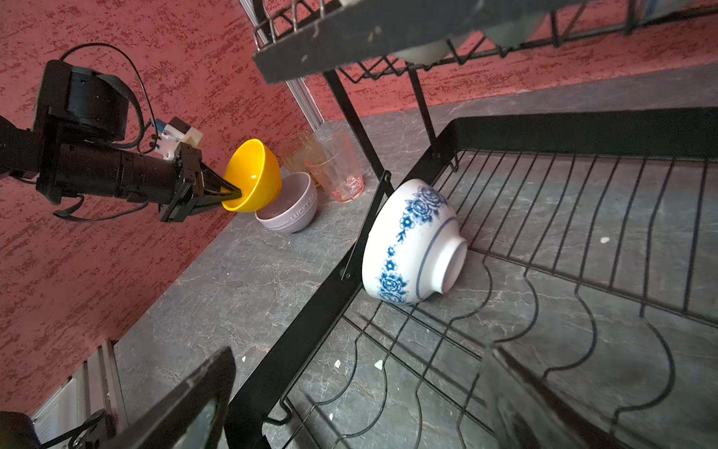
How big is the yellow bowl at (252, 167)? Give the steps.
Real size ≈ 11.4 cm
Edges: (251, 211), (255, 139)
Apparent size = √((255 − 251)² + (211 − 139)²) = 72 px
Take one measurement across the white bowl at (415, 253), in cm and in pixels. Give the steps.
Real size ≈ 9.5 cm
Edges: (391, 301), (441, 196)
Apparent size = √((441 − 391)² + (301 − 196)²) = 116 px
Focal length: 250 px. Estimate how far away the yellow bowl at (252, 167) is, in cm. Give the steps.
Distance = focal length × real size / apparent size = 250 × 11.4 / 72 = 39.6 cm
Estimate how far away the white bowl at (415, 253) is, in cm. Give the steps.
Distance = focal length × real size / apparent size = 250 × 9.5 / 116 = 20.5 cm
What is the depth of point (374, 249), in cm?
21.0
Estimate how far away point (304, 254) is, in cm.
41.7
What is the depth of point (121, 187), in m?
0.297
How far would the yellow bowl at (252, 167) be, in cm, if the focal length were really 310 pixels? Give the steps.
Distance = focal length × real size / apparent size = 310 × 11.4 / 72 = 49.1 cm
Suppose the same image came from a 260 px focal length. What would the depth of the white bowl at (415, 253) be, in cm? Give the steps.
Distance = focal length × real size / apparent size = 260 × 9.5 / 116 = 21.3 cm
